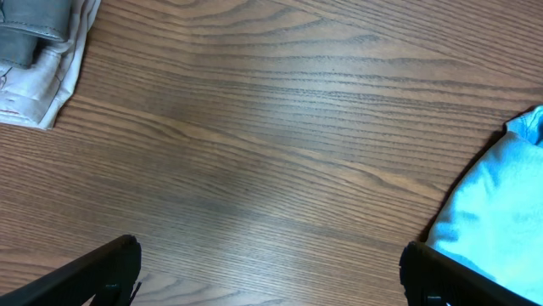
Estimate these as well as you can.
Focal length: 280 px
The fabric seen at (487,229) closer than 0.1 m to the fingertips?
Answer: no
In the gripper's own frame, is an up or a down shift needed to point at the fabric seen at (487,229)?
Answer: down
